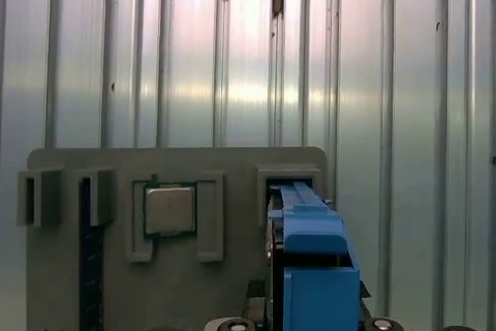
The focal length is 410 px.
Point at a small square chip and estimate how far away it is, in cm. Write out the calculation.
Pixel: (171, 211)
Opposite edges: (169, 185), (169, 235)
Apparent span = 235 - 185 = 50 px
Physical span: about 3.3 cm
Distance = focal length * physical span / apparent span = 410 * 3.3 / 50 = 27.1 cm
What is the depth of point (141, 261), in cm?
27.0
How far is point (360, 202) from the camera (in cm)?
29.3
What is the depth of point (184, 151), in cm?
28.2
